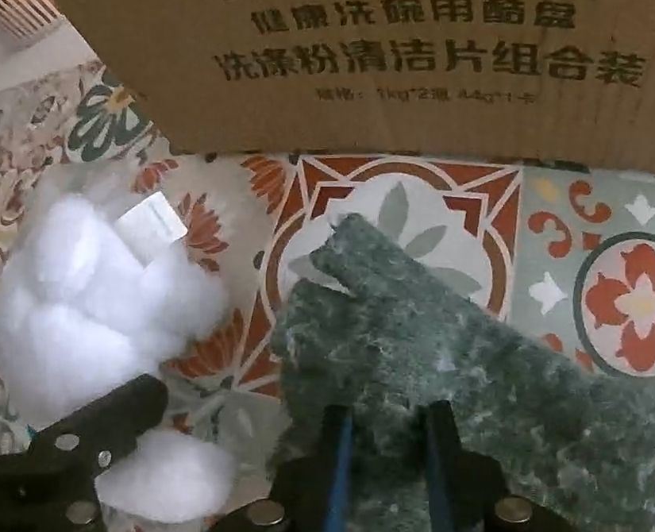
The spot at pixel column 626, row 74 is how far from the spot at pixel column 484, row 481? Use inches. Leave out the unit. 4.5
What distance separates the spot at pixel column 547, row 356 from the camera? Use inches. Leave out the unit. 4.8
How far apart are the spot at pixel column 22, row 80 and the spot at pixel column 547, row 356 in real space, point to point? Use inches. Leave out the unit. 17.9
Between the spot at pixel column 484, row 481 and the spot at pixel column 600, row 239, which is further from where the shot was taken? spot at pixel column 600, row 239
